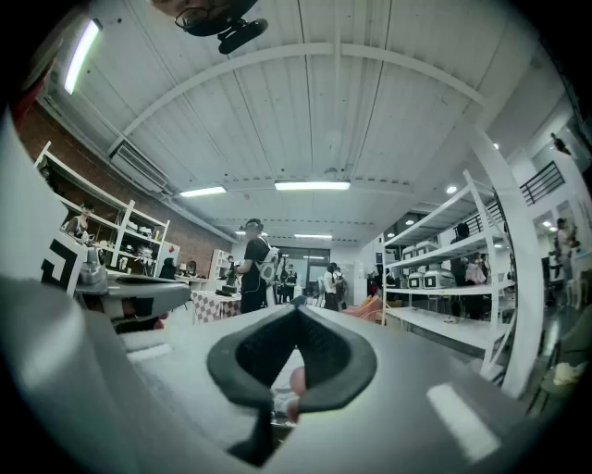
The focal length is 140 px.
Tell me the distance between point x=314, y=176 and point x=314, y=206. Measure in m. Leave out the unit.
1.10
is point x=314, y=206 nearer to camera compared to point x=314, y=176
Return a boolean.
False
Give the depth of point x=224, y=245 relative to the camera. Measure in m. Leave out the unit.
5.40
